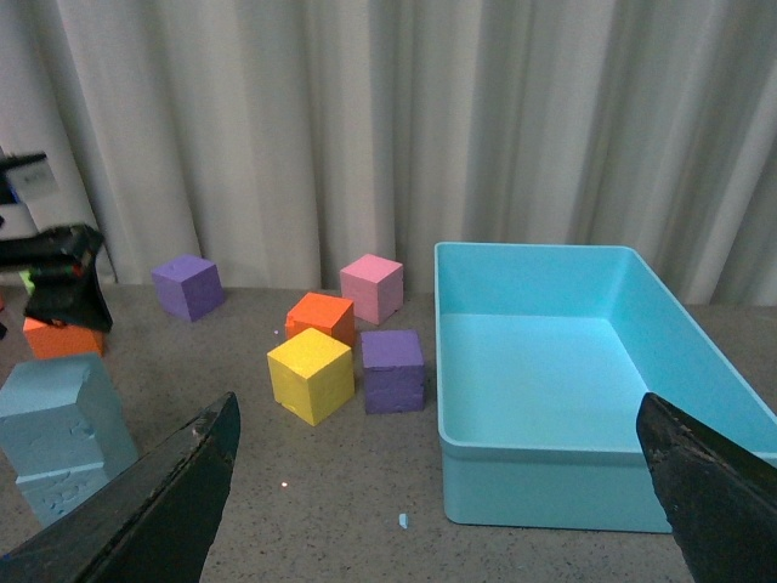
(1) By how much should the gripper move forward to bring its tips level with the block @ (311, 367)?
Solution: 279 millimeters.
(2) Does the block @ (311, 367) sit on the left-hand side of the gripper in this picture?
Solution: Yes.
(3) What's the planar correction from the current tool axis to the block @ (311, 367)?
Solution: Left: 81 millimeters, down: 211 millimeters.
